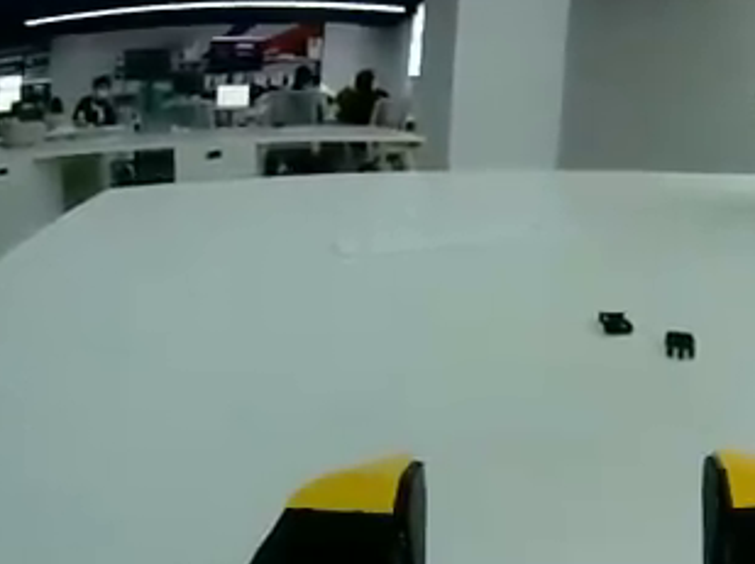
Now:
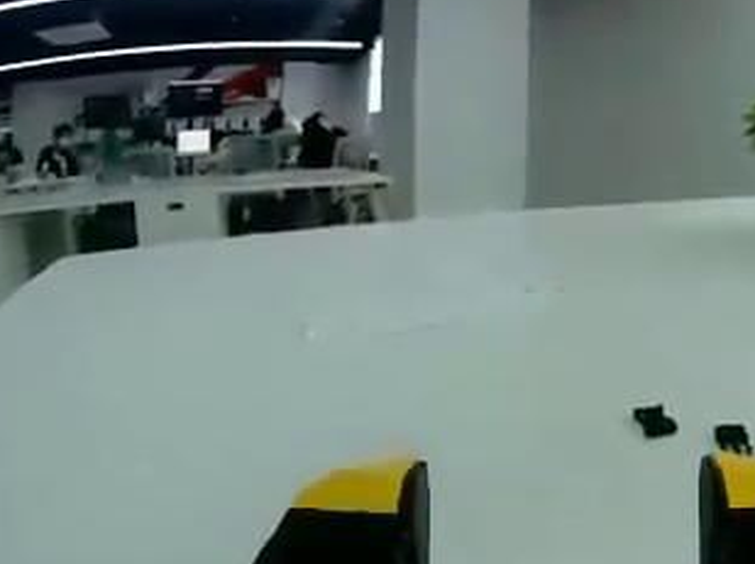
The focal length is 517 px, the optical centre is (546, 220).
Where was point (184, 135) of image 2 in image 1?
[223, 90]
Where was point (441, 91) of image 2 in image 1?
[479, 57]
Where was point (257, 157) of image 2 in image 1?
[295, 112]
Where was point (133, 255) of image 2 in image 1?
[177, 189]
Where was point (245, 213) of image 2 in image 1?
[281, 166]
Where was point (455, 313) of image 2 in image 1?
[467, 242]
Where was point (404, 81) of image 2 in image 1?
[444, 46]
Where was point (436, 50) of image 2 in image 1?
[476, 16]
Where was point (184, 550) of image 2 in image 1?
[211, 386]
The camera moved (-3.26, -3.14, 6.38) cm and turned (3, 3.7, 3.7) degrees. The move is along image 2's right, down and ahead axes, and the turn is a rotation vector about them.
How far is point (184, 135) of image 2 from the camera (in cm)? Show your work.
Match in image 1: (223, 90)
Lens distortion: too large to triangulate
Estimated depth ≈ 364.5 cm
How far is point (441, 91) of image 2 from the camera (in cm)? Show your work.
Match in image 1: (479, 57)
Lens distortion: small
Corrected for the turn = (479, 57) rotated by (-3, -3.7, -3.7) degrees = (436, 90)
Disparity in x = 436 - 441 = -5 px, too small to triangulate
Estimated depth ≈ 250.1 cm
